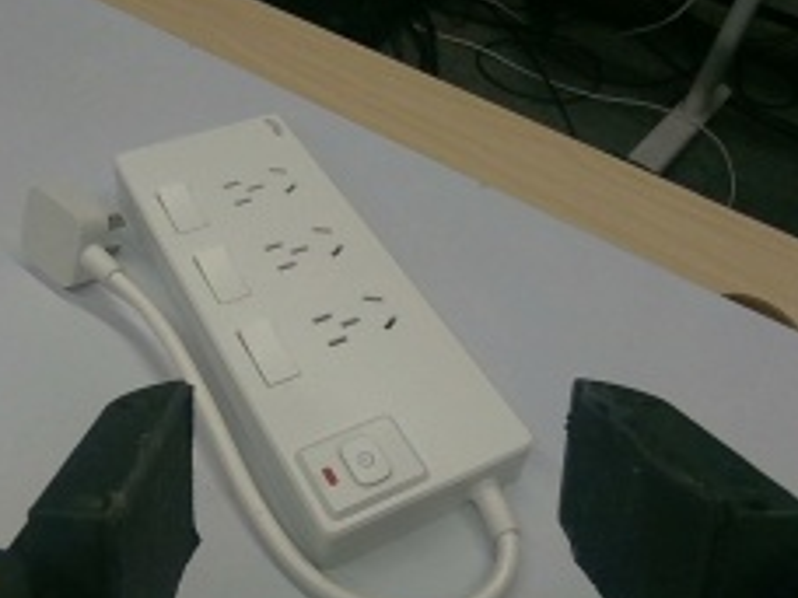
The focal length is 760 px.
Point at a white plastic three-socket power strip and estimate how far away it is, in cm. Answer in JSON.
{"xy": [369, 417], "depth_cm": 26.9}
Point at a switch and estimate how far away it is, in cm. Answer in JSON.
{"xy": [173, 197], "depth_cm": 33.3}
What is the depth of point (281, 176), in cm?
34.6
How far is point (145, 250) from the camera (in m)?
0.35
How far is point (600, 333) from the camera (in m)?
0.33
